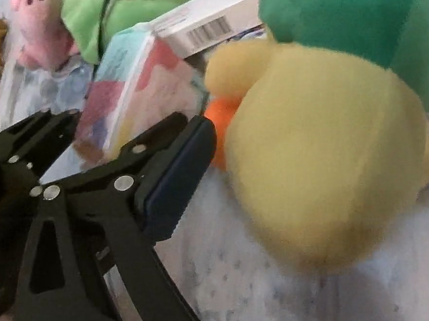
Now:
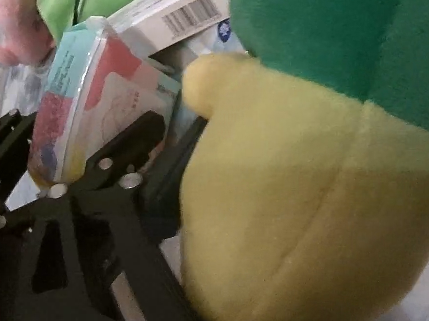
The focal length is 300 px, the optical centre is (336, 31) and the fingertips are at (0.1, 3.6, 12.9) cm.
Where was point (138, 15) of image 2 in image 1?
[165, 27]
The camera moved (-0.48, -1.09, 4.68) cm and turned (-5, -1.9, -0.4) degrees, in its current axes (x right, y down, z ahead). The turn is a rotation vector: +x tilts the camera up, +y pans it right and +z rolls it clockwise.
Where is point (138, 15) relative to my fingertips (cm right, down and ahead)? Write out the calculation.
In image 1: (165, 27)
Lens distortion: too large to triangulate
Depth by eye ≈ 13.4 cm
Right of the camera ≈ -10.5 cm
Down from the camera ≈ -0.9 cm
From the fingertips = (right, down, depth) − fingertips = (-10.5, -0.9, 13.4) − (0.1, 3.6, 12.9) = (-10.6, -4.5, 0.5) cm
Would the fingertips close on that exact spot? no
